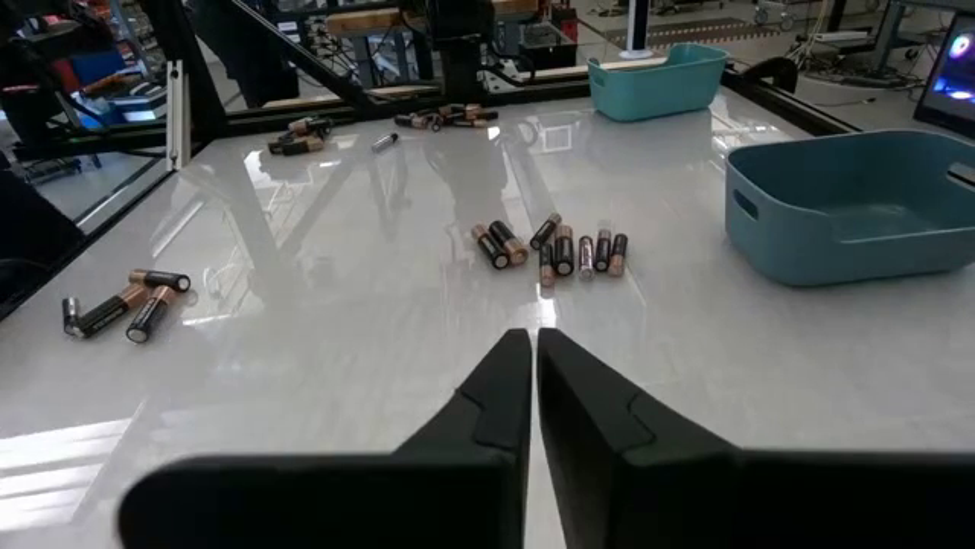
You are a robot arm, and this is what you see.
the teal bin at (850,205) range from camera = 14.9 inches.
the teal bin at (850,205) side-to-side offset = 10.7 inches to the right.
